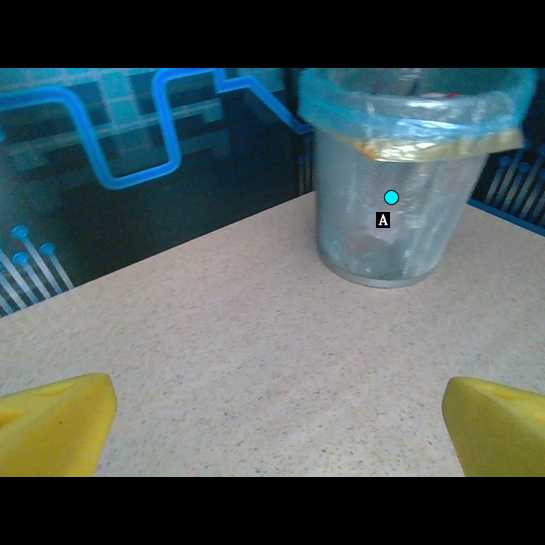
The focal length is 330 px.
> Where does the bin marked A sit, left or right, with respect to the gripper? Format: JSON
{"estimate": "right"}
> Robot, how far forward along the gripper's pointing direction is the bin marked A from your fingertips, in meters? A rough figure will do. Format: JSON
{"estimate_m": 0.36}
